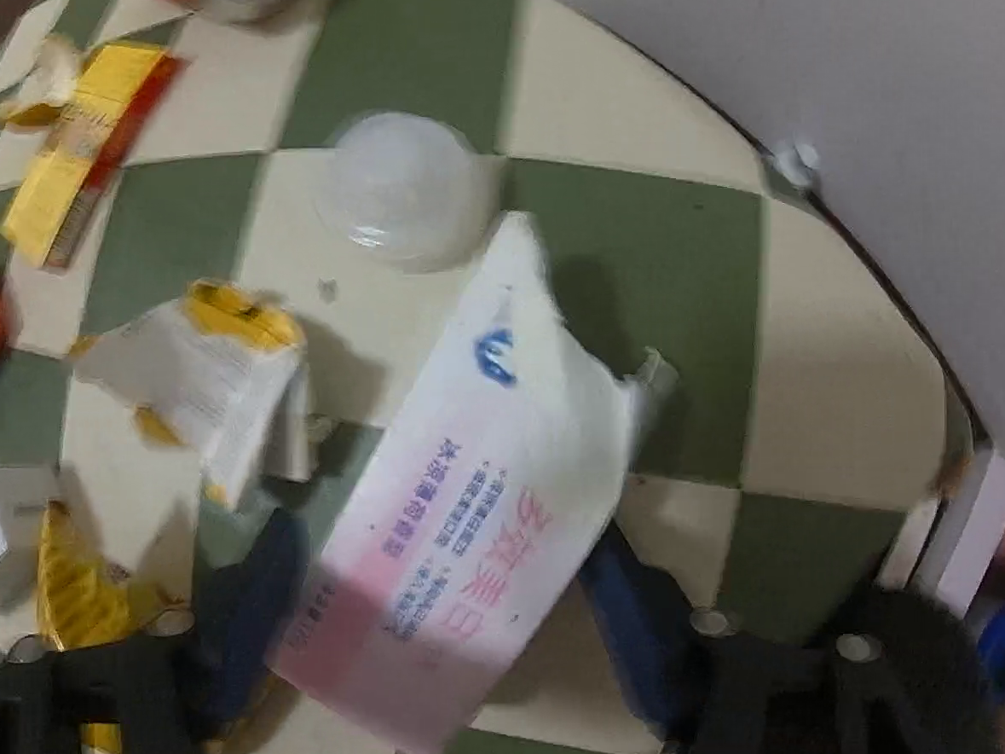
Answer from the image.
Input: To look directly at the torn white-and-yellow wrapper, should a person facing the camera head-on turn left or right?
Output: right
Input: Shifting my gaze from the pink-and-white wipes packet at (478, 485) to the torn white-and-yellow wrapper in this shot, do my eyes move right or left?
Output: left
